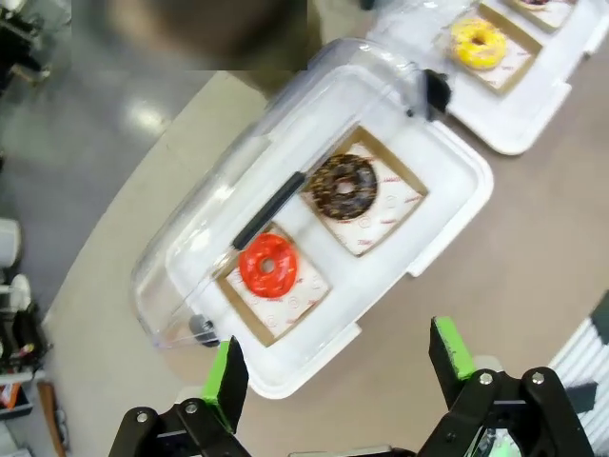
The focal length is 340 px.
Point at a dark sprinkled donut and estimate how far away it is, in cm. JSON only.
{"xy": [343, 185], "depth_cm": 46.9}
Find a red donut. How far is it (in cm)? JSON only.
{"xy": [269, 261], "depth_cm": 48.8}
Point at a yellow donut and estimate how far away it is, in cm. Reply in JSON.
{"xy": [479, 43], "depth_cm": 43.4}
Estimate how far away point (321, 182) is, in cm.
47.7
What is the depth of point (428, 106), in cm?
41.3
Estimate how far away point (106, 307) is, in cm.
171.6
